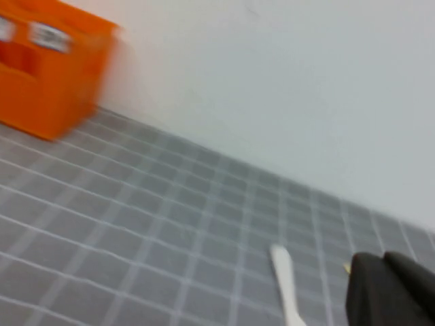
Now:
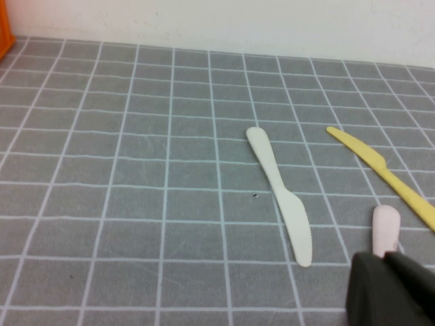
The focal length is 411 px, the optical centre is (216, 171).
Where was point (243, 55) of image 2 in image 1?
[279, 177]
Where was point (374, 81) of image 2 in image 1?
[396, 237]
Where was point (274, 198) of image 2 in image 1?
[284, 323]
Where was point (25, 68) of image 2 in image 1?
[93, 134]
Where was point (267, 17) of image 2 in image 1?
[311, 153]
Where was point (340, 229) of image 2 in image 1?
out of view
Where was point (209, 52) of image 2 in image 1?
[251, 166]
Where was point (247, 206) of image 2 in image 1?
[257, 322]
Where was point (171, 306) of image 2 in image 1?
out of view
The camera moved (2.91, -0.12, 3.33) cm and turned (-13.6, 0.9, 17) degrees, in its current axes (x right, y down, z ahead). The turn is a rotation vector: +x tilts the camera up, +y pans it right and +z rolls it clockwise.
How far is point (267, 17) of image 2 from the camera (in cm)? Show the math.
Match in image 1: (311, 153)
Lens distortion: small
Corrected for the turn = (311, 153) rotated by (13.6, -0.9, -17) degrees = (284, 26)
Disparity in x = 284 - 267 = 17 px
Pixels from centre = 284 - 216 = 68 px
Depth = (focal length * move right - pixels from centre * move ahead) / disparity = (411 * 2.91 - 68 * 3.33) / 17 = (1196.01 - 226.44) / 17 = 969.57 / 17 = 57.0 cm
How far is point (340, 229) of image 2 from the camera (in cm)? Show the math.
Match in image 1: out of view, so can't triangulate
Estimated depth ~ 35.9 cm
